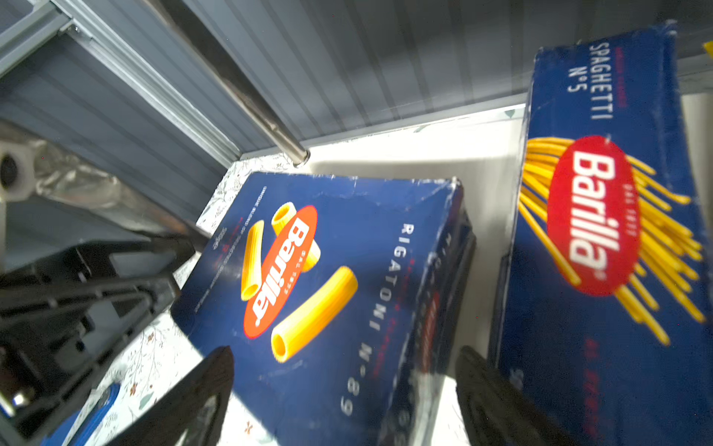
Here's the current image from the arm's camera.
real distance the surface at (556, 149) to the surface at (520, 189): 2.7 centimeters
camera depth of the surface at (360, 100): 42.3 centimeters
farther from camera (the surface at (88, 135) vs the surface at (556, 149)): the surface at (88, 135)
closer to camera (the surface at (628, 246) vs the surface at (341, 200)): the surface at (628, 246)
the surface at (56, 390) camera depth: 11.6 centimeters
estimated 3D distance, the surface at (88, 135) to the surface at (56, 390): 56.5 centimeters
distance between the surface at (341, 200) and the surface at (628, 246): 14.0 centimeters
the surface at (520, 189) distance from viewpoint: 15.0 centimeters
